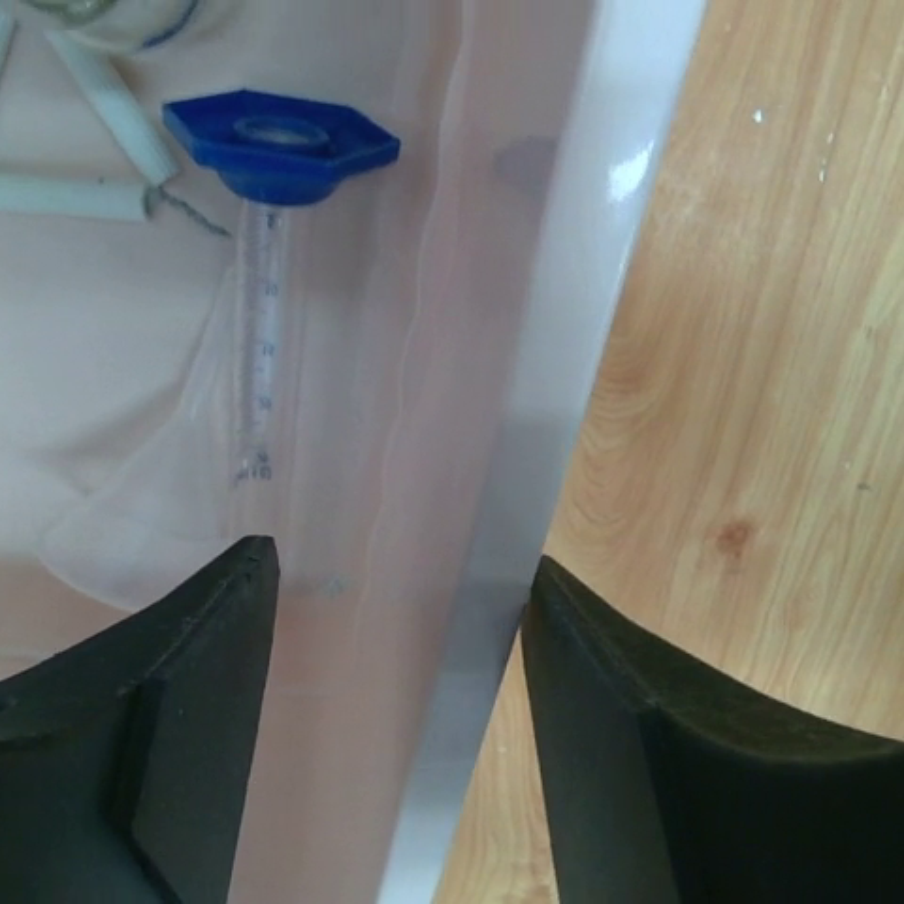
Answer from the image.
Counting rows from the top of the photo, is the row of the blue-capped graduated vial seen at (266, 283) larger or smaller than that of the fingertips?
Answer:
smaller
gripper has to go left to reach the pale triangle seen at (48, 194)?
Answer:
yes
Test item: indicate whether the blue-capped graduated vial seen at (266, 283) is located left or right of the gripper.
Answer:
left
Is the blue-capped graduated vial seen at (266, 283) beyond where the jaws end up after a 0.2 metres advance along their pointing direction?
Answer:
no
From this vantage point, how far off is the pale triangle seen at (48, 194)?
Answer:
approx. 0.229 metres
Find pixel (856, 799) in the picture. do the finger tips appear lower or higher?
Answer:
higher
